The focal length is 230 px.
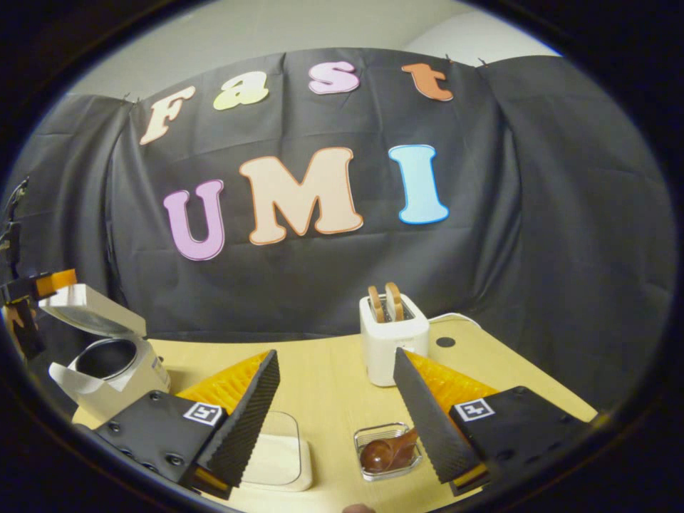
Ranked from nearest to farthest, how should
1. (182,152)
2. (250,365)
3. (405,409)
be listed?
(250,365) → (405,409) → (182,152)

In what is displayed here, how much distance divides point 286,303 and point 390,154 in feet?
2.265

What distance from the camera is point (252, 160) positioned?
2.224ft

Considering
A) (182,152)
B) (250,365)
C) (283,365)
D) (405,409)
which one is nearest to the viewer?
(250,365)

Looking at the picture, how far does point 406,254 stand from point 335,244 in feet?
0.781

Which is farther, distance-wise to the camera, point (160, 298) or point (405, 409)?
point (160, 298)

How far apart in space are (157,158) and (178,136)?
0.132m

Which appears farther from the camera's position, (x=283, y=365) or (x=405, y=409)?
(x=283, y=365)

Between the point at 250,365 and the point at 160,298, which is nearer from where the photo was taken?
the point at 250,365

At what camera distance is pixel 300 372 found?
503mm

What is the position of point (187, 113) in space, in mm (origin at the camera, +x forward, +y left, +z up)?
(600, 633, 684)

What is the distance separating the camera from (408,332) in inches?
15.52

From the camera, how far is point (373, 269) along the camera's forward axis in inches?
29.65

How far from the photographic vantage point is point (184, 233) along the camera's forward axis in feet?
2.205

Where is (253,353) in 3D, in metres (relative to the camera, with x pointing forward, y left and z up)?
(0.591, 0.263, -0.325)

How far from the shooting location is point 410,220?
72.9cm

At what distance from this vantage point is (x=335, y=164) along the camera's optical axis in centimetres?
71.0

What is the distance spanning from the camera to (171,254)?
66.3 centimetres

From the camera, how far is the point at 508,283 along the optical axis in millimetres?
721

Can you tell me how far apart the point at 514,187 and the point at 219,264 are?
3.838 feet

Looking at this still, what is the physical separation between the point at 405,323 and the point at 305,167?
2.017 feet

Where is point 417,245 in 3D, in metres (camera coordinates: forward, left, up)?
(0.735, -0.250, 0.042)

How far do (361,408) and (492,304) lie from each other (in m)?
0.673
